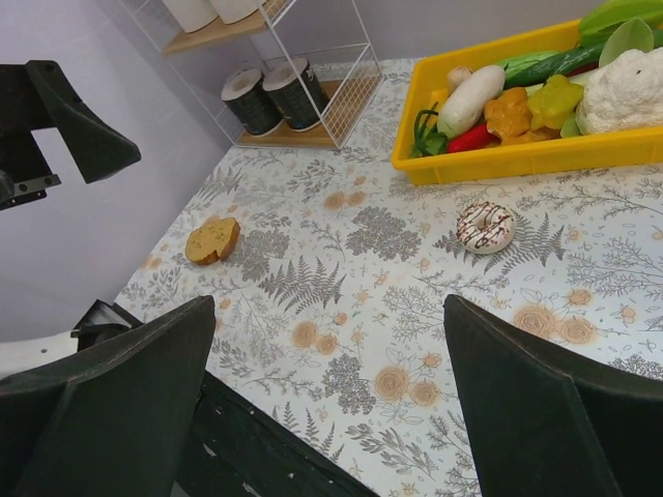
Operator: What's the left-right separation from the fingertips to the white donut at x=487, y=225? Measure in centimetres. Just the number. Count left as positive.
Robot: -19.5
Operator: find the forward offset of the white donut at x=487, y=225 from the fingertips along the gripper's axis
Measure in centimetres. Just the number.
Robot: 27.3
